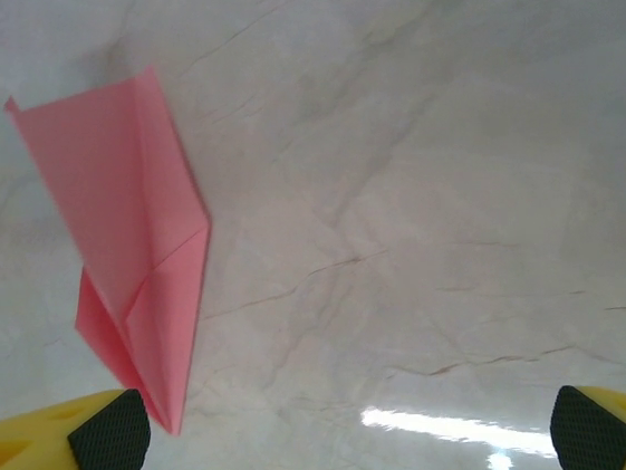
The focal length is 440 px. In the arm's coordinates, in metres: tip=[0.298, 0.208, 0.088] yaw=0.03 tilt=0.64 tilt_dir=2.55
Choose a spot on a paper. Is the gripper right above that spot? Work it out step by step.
Paper: pixel (105, 145)
Spot straight below the gripper: (460, 321)
Error right in the picture ≈ -0.178 m
Error up in the picture ≈ 0.075 m
Picture right, in the arm's axes = (cos(yaw), sin(yaw)) = (cos(0.03), sin(0.03)) = (1.000, 0.030)
Picture up, in the arm's axes = (-sin(yaw), cos(yaw)) = (-0.030, 1.000)
Move = error right * picture right + error up * picture up = -0.178 * (1.000, 0.030) + 0.075 * (-0.030, 1.000) = (-0.180, 0.070) m
Target = tip + move = (0.298, 0.208) + (-0.180, 0.070) = (0.118, 0.278) m
Length of the move = sqrt((-0.180)^2 + 0.070^2) = 0.193 m
Lined up (within 0.02 m)? 0.193 >= 0.02, so no
